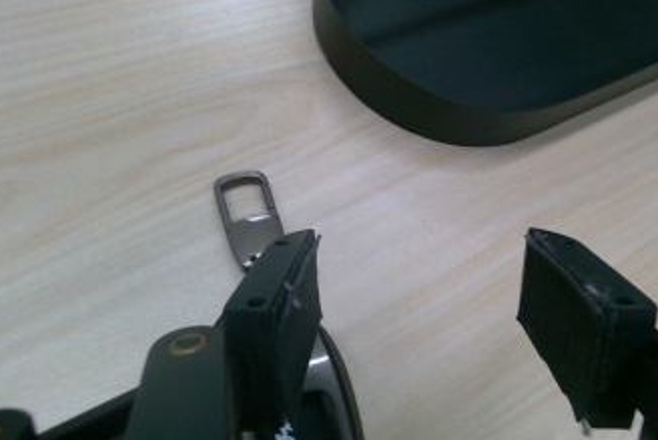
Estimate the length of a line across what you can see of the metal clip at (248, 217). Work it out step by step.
Real span: about 2.0 cm
Opposite edges: (225, 225), (275, 210)
Span in pixels = sqrt((275 - 225)^2 + (225 - 210)^2) = 52 px
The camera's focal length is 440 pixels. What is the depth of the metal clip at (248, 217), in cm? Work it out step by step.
Depth = focal length * real span / span in pixels = 440 * 2.0 / 52 = 16.9 cm
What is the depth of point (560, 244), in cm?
9.3
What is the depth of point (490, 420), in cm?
16.8
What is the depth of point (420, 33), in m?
0.229
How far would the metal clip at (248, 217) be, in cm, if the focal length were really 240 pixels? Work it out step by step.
Depth = focal length * real span / span in pixels = 240 * 2.0 / 52 = 9.2 cm
